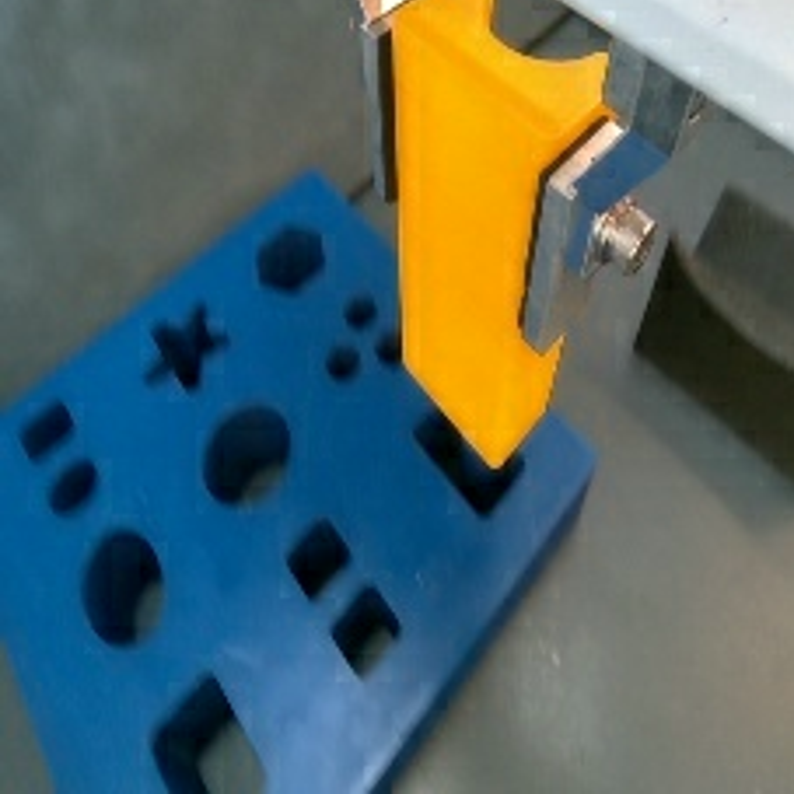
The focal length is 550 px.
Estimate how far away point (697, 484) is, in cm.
30.7
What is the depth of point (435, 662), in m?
0.22
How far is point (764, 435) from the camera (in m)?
0.30
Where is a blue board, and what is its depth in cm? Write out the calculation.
Pixel: (274, 410)
Endpoints: (69, 365), (428, 723)
Span in the image = √((428 - 69)² + (723 - 365)²) = 507 px
Real span ≈ 23.2 cm
Depth = focal length · real span / span in the image = 550 · 23.2 / 507 = 25.2 cm
